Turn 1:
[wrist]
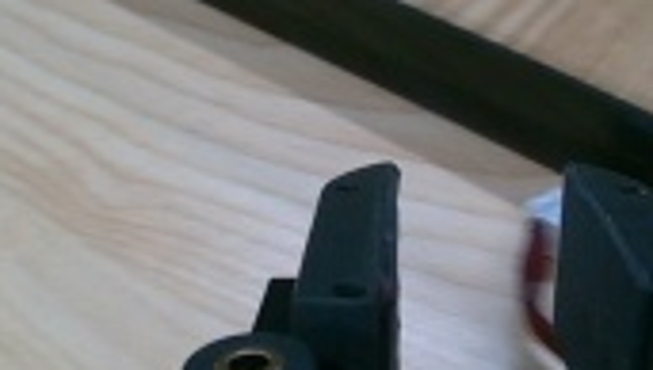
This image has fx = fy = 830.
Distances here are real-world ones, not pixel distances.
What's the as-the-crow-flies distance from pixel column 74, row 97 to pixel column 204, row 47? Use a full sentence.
Between pixel column 74, row 97 and pixel column 204, row 47, the distance is 3.6 cm.

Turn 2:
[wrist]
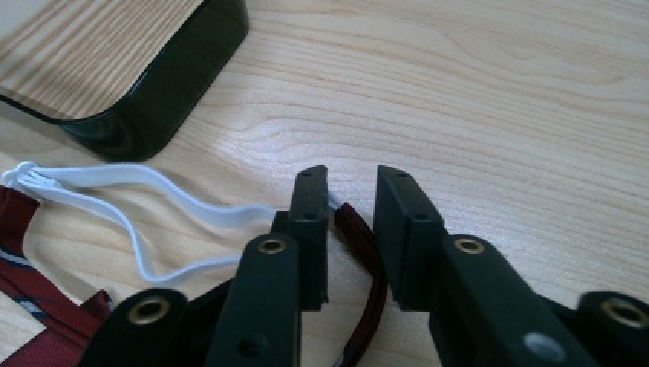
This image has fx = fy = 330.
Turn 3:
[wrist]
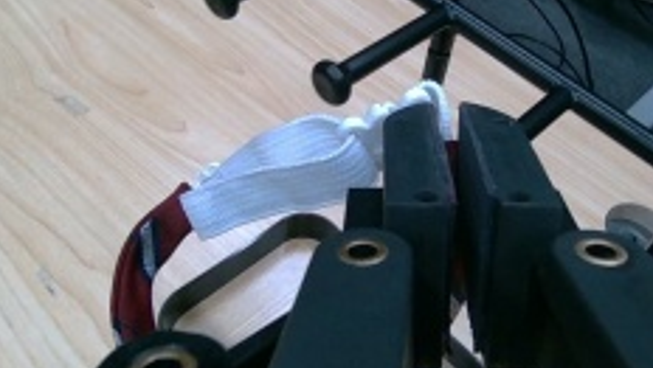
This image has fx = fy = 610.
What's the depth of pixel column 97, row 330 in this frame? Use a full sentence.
Pixel column 97, row 330 has a depth from the camera of 30.9 cm.

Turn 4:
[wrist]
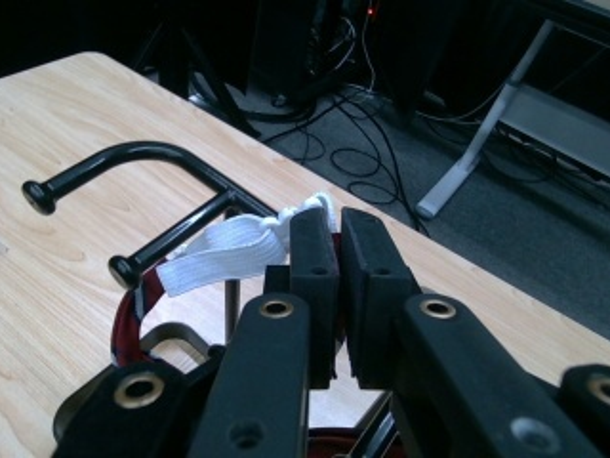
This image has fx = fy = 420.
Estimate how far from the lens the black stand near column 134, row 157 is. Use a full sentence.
Measured from the camera, the black stand near column 134, row 157 is 16.4 cm away.

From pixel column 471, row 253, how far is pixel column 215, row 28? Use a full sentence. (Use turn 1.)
The distance from pixel column 471, row 253 to pixel column 215, row 28 is 10.2 cm.

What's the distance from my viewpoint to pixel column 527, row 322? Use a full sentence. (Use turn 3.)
Pixel column 527, row 322 has a depth from the camera of 7.8 cm.

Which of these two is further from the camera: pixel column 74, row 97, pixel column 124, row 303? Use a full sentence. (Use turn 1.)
As for pixel column 74, row 97 and pixel column 124, row 303, the farther away is pixel column 74, row 97.

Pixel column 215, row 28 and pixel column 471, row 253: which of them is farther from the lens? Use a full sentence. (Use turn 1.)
Checking pixel column 215, row 28 against pixel column 471, row 253, the farther from the camera turns out to be pixel column 215, row 28.

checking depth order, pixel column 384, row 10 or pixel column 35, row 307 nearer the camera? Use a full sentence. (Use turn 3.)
Depth-wise, of pixel column 384, row 10 and pixel column 35, row 307, the nearer is pixel column 35, row 307.

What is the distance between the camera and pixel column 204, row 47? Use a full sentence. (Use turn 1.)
The distance between the camera and pixel column 204, row 47 comes out to 23.2 cm.

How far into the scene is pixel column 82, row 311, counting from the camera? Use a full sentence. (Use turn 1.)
Along the camera's viewing axis, pixel column 82, row 311 is 18.4 cm out.

